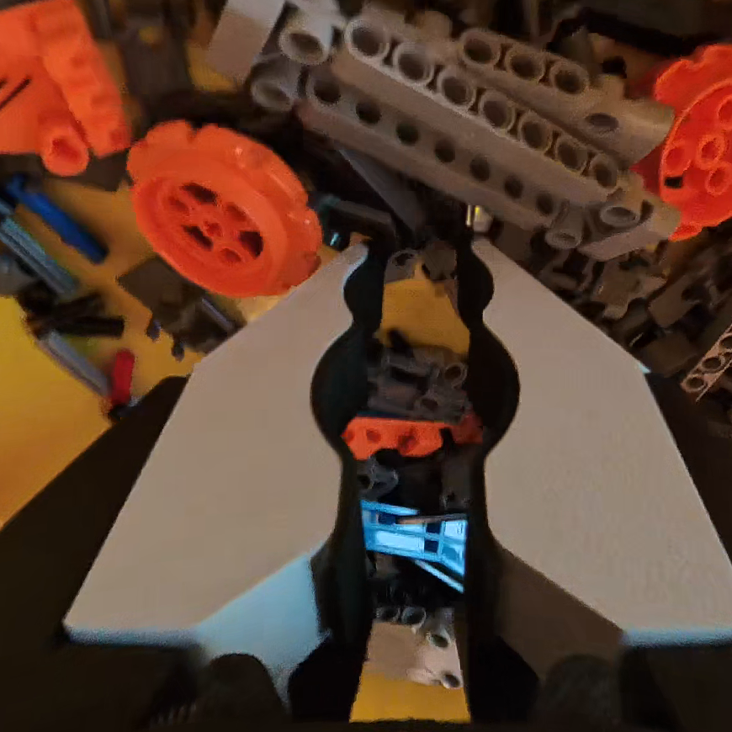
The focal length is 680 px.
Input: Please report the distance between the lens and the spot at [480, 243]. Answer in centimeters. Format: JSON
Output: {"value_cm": 12.3}
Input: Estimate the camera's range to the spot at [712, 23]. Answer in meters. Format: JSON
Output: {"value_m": 0.126}
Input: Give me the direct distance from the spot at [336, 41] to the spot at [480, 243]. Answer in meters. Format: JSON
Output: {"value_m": 0.043}
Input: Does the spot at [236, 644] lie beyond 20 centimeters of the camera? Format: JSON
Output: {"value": false}
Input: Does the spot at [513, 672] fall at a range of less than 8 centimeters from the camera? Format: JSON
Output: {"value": false}
